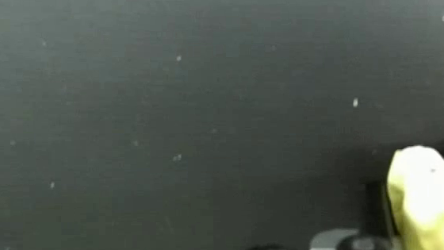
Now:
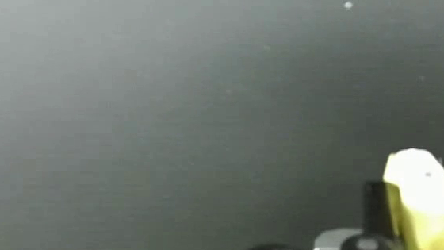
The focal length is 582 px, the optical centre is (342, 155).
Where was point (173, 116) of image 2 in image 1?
out of view
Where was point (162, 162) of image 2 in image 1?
out of view
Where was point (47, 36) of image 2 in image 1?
out of view
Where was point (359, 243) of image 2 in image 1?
on the gripper
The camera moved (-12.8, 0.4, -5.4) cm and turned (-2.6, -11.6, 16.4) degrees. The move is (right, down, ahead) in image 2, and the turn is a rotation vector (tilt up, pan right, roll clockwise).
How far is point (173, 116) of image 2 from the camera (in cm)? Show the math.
Same point in image 1: out of view, so can't triangulate
Estimated depth ≈ 22.5 cm
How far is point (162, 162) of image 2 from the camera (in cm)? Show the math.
Same point in image 1: out of view, so can't triangulate
Estimated depth ≈ 23.3 cm
